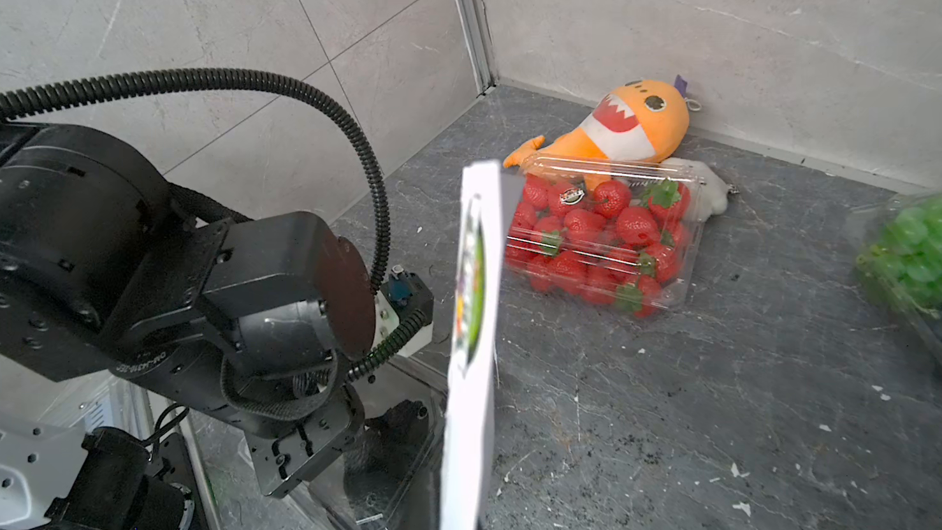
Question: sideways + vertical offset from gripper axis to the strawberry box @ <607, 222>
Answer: 6.6 inches right, then 3.7 inches down

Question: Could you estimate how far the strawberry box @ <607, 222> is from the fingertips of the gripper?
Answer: ~16.0 inches

